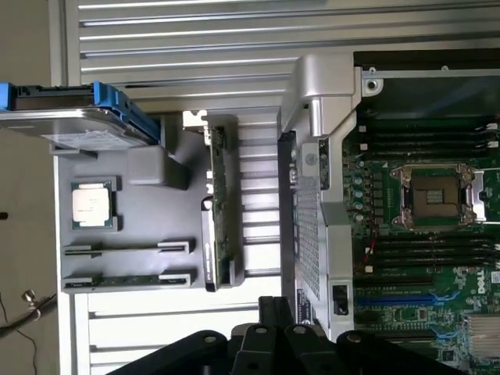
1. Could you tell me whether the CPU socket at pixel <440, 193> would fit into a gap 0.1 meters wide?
yes
